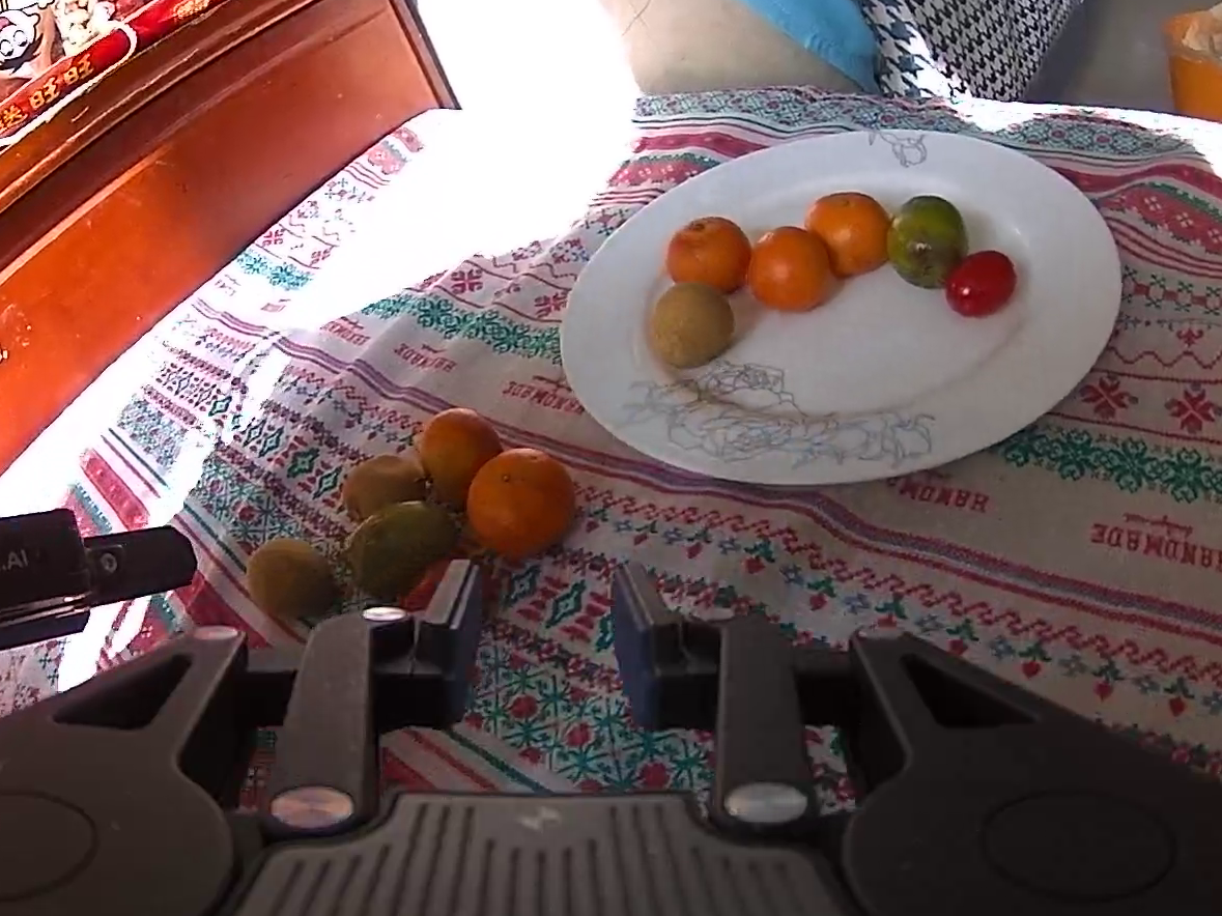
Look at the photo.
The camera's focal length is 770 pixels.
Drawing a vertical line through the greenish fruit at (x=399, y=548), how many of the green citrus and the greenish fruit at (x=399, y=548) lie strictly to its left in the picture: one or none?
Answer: none
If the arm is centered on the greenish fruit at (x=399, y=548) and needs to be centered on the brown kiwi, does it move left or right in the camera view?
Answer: right
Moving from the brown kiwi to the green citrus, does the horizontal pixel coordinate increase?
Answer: yes
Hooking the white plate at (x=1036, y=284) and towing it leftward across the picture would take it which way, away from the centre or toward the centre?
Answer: toward the centre
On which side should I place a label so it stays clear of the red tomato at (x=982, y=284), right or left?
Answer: left
